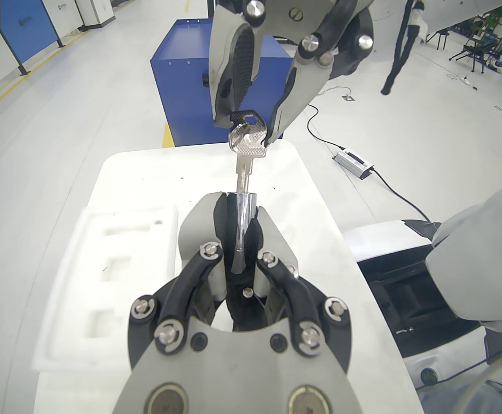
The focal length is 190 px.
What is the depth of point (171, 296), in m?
0.069
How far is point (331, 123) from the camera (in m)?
1.885
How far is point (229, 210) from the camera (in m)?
0.113
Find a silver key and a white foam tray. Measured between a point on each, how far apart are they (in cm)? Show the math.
Silver key: pixel (245, 156), depth ≈ 11.7 cm
White foam tray: pixel (71, 282), depth ≈ 31.7 cm
Gap across the image ≈ 34.4 cm
Depth gap = 31.7 - 11.7 = 20.0 cm
Total distance = √(gap across the image² + depth gap²) = √(34.4² + 20.0²) = 39.8 cm
